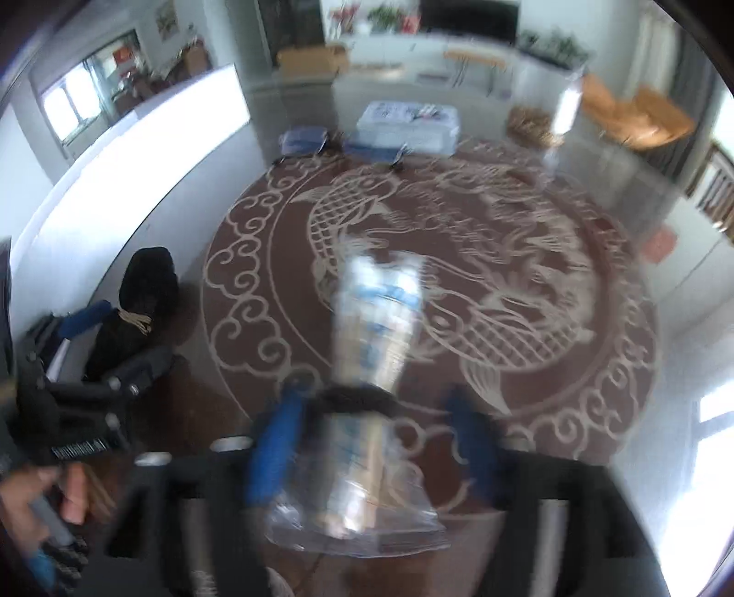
**Camera-to-point at (440, 470) range? Report lengths in centimetres. Just the number.**
12.2

**In this picture, how far from the camera is the point at (246, 441)? Report lengths in centimetres. Just the number.**
8.0

**what is distance between the point at (371, 80) and the point at (392, 519)
Report lengths in centimetres. Just the number.**
61.6

**The point at (392, 519) and the point at (463, 259): which is further from the camera?**
point at (463, 259)

